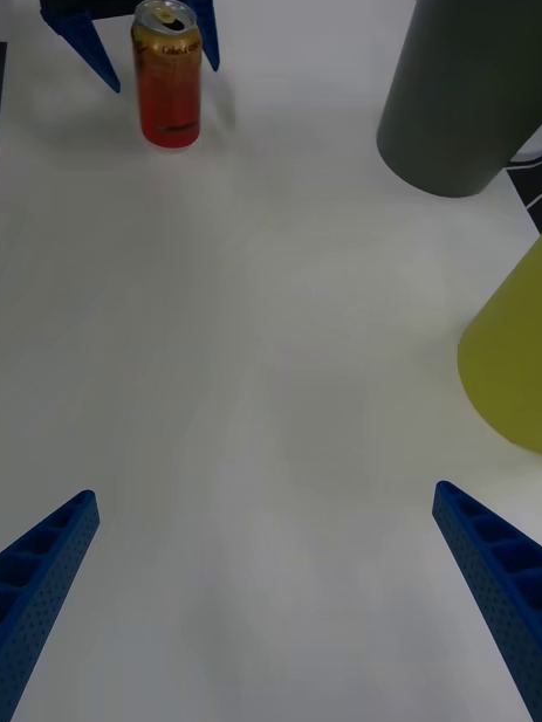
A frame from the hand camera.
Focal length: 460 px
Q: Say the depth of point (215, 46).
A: It's about 44.2 centimeters away.
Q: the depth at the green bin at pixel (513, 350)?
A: It's about 37.2 centimeters away.
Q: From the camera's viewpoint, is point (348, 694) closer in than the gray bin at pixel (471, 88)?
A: yes
